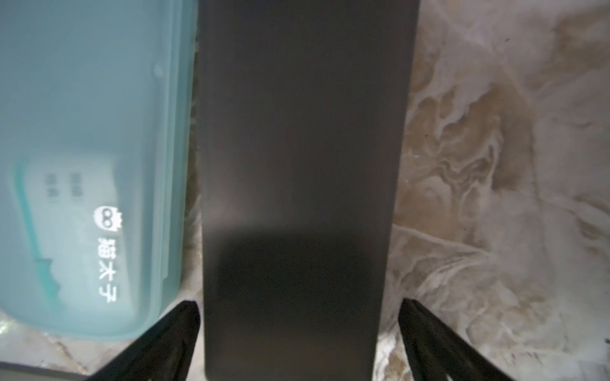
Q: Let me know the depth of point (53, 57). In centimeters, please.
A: 7.6 centimeters
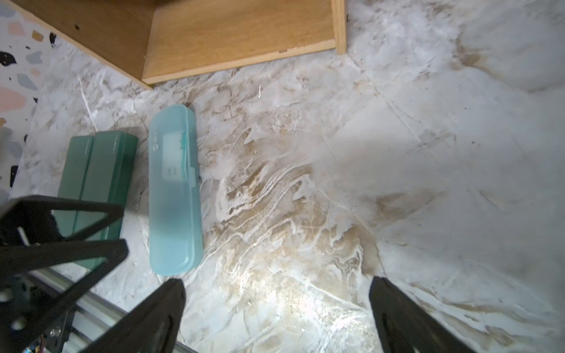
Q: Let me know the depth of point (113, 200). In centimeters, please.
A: 29.6 centimeters
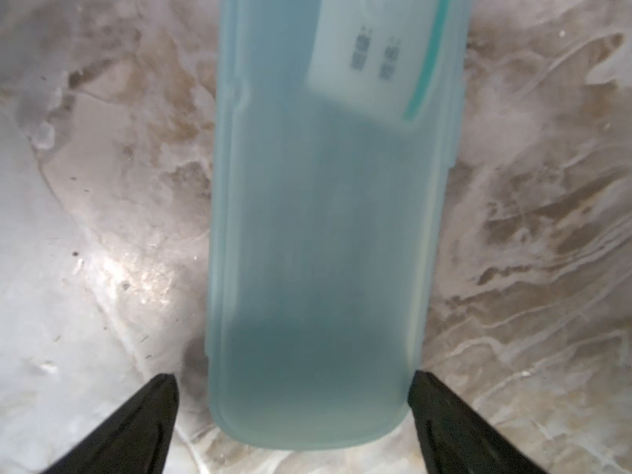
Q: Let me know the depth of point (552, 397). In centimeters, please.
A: 13.3 centimeters
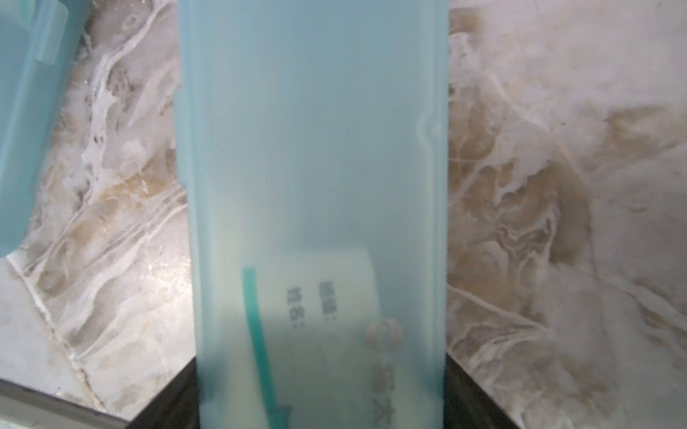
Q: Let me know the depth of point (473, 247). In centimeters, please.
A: 13.1 centimeters
